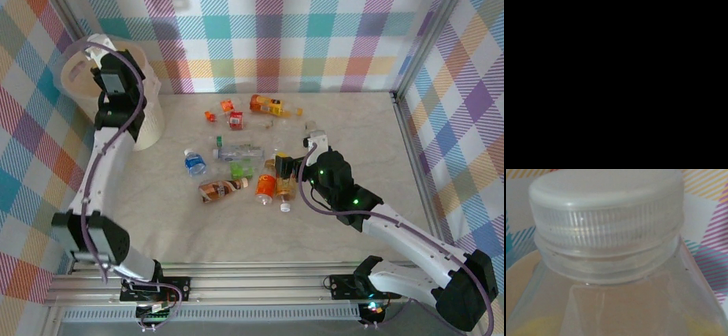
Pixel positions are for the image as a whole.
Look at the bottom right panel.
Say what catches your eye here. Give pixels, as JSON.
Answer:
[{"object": "clear bottle", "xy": [610, 287]}]

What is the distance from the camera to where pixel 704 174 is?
0.316 m

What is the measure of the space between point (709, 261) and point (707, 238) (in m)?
0.049

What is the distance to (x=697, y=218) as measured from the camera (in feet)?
1.158

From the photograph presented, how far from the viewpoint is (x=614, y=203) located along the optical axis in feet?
0.493

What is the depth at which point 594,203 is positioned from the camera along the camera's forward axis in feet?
0.490

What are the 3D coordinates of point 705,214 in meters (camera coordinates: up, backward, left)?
(0.070, -0.342, -0.164)

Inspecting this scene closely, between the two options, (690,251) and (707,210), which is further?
(690,251)

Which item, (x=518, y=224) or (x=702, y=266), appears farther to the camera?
(x=702, y=266)

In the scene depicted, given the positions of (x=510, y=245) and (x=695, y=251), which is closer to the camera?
(x=510, y=245)

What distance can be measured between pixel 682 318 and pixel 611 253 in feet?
0.344

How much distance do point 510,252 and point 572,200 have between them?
0.729ft

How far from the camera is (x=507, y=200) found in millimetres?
273

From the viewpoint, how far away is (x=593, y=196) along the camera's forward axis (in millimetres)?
150

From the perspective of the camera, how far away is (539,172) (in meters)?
0.299

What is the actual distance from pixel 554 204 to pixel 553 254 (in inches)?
1.90

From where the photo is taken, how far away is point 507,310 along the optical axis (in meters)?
0.242

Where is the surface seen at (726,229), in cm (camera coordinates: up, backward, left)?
(4.1, -33.4, -19.9)
